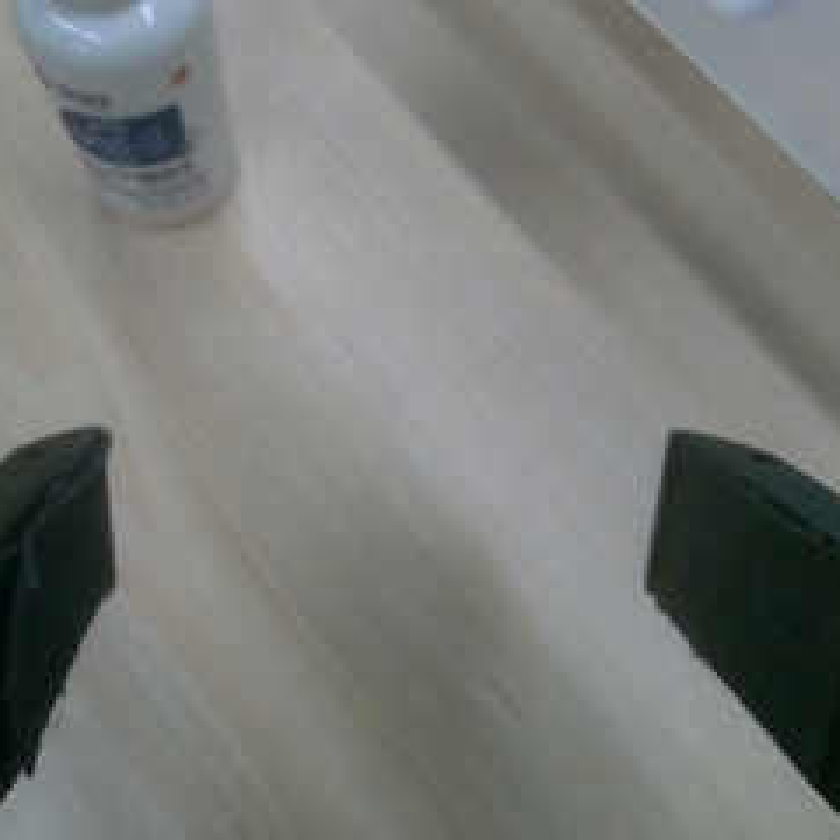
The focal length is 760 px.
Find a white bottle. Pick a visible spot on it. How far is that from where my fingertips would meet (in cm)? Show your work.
Where the fingertips would meet: at (370, 464), depth ≈ 11.2 cm
White bottle: at (124, 54), depth ≈ 11.2 cm
Forward = object depth - fingertip depth = 11.2 - 11.2 = 0.0 cm
Right of the fingertips ≈ -3.6 cm
Down from the fingertips ≈ -6.0 cm
Total distance = sqrt(forward^2 + right^2 + down^2) = sqrt(0.0^2 + (-3.6)^2 + (-6.0)^2) = 7.0 cm
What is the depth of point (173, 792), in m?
0.133
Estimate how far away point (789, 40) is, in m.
0.167
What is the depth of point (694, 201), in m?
0.158
